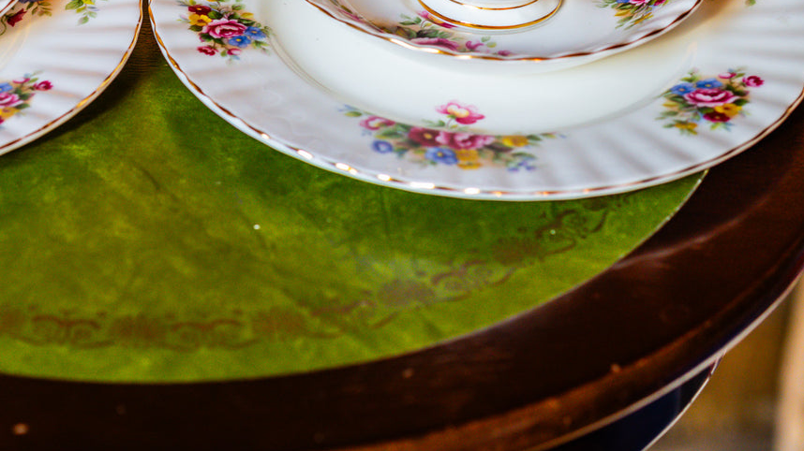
[request] how far away is the white plate @ (x=479, y=104) from the camera in this shot
Reply in plain English.
[reply] I'd say 0.538m.
[request] How much distance separates the camera from pixel (x=696, y=268)? Reply in plain English.
[reply] It's 0.495m away.
[request] how far between the white plate @ (x=479, y=104) and pixel (x=186, y=214)
Reply in plain English.
[reply] Around 0.092m, point to point.
[request] What distance separates pixel (x=213, y=243) from the camera? Reply in plain English.
[reply] Roughly 0.509m.
[request] Distance of pixel (x=186, y=214) from the lens? Reply in plain English.
[reply] 0.519m or so.
